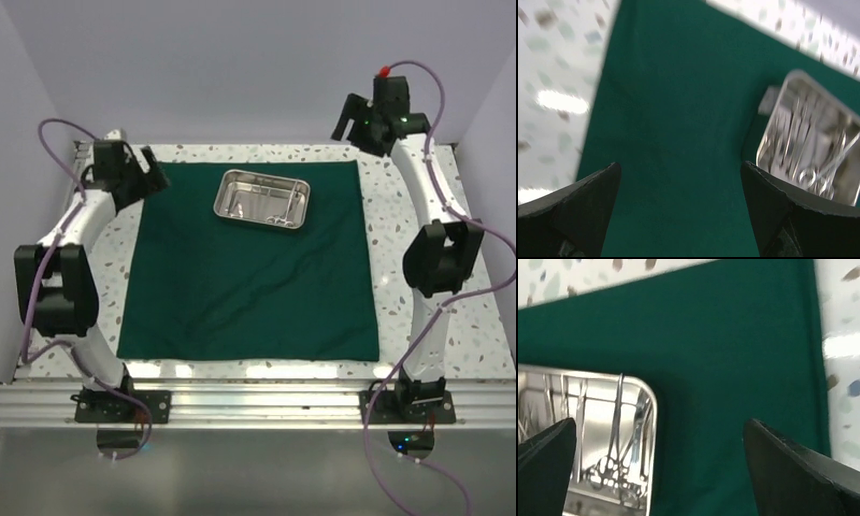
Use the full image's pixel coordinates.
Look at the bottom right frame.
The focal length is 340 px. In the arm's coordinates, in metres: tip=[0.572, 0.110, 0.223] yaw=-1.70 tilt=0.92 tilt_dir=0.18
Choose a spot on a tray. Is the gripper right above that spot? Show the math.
Tray: pixel (599, 417)
Where the gripper would land: (736, 400)
Error right in the picture: about -0.156 m
Error up in the picture: about -0.023 m
Picture right, in the arm's axes = (cos(yaw), sin(yaw)) = (cos(-1.70), sin(-1.70)) = (-0.129, -0.992)
Picture up, in the arm's axes = (-sin(yaw), cos(yaw)) = (0.992, -0.129)
Move = error right * picture right + error up * picture up = -0.156 * (-0.129, -0.992) + (-0.023) * (0.992, -0.129) = (-0.003, 0.158) m
Target = tip + move = (0.572, 0.110) + (-0.003, 0.158) = (0.569, 0.268) m
Length of the move = sqrt((-0.003)^2 + 0.158^2) = 0.158 m
Lined up (within 0.02 m)? 0.158 >= 0.02, so no
